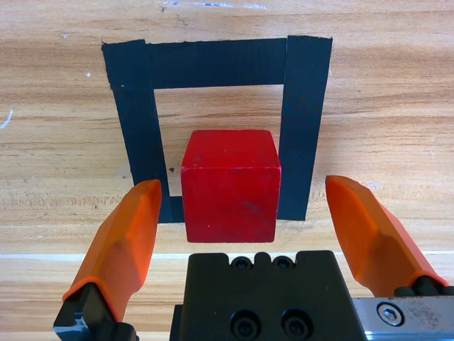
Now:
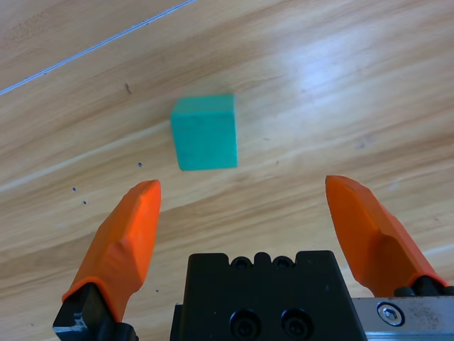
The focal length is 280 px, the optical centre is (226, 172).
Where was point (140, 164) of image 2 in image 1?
out of view
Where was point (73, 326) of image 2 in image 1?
on the gripper
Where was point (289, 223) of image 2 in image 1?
out of view
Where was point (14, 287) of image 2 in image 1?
out of view
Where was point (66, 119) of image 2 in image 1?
out of view
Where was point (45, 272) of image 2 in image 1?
out of view
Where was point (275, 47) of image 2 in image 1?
out of view
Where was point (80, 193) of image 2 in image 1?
out of view
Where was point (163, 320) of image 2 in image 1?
out of view
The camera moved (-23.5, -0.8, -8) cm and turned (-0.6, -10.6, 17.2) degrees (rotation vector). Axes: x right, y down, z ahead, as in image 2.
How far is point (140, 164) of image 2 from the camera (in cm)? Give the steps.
In image 1: out of view, so can't triangulate
Depth by eye ≈ 23.6 cm
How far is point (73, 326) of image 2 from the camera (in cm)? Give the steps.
In image 1: it moves with the camera, so can't triangulate
Depth by eye ≈ 7.0 cm
